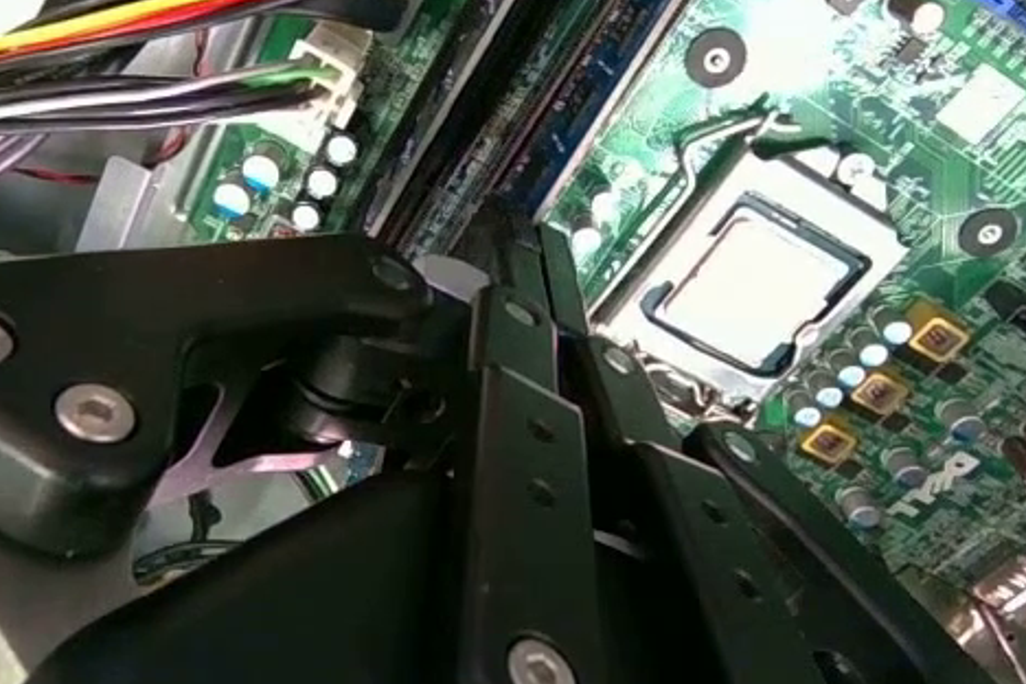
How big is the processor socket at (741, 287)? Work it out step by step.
True size: about 5.5 cm
Endpoints: (675, 367), (830, 183)
Size in pixels = sqrt((830 - 675)^2 + (367 - 183)^2) = 241 px
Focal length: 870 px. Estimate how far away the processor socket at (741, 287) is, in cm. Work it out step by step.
Depth = focal length * true size / size in pixels = 870 * 5.5 / 241 = 19.9 cm
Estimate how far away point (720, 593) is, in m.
0.08
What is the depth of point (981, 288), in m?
0.20
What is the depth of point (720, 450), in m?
0.12
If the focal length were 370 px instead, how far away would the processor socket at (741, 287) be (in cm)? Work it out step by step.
Depth = focal length * true size / size in pixels = 370 * 5.5 / 241 = 8.4 cm
